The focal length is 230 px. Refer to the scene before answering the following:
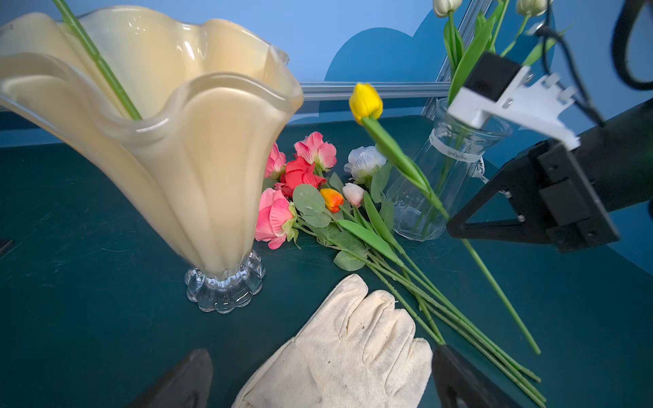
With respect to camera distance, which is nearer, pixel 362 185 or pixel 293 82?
pixel 293 82

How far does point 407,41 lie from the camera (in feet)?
1.918

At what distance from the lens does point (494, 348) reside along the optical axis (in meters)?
0.278

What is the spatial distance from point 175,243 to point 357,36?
0.566 m

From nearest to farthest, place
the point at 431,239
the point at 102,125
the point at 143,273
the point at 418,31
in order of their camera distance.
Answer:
1. the point at 102,125
2. the point at 143,273
3. the point at 431,239
4. the point at 418,31

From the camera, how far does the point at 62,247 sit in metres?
0.267

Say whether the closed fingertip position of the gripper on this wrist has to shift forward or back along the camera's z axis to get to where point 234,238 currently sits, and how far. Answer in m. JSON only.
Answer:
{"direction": "forward", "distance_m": 0.086}

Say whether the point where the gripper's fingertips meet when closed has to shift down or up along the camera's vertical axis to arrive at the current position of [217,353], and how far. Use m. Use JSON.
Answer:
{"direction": "down", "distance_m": 0.076}

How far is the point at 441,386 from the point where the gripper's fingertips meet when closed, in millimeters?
45

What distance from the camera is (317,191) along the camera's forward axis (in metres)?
0.335

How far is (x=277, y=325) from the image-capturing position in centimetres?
25.4

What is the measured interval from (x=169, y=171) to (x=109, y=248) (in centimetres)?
25.4

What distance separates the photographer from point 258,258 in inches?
11.59

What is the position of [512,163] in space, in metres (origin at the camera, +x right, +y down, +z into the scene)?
(0.146, -0.039, 0.175)

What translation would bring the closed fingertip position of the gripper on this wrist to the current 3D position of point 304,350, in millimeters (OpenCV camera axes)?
(-19, 78, 142)

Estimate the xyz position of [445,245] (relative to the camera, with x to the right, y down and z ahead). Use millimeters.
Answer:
(202, 43, 377)

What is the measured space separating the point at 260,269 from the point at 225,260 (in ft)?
0.274

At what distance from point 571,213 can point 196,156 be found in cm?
23.0

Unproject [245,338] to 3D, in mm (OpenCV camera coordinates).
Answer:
(-82, 119, 241)

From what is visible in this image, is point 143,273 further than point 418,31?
No

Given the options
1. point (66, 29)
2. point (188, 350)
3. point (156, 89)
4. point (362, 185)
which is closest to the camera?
point (66, 29)

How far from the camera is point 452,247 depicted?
0.378 m

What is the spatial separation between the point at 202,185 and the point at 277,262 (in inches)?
7.47

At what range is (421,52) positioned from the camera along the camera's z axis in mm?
621

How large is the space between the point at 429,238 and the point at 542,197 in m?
0.211

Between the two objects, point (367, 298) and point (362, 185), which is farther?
point (362, 185)

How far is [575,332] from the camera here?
12.46 inches
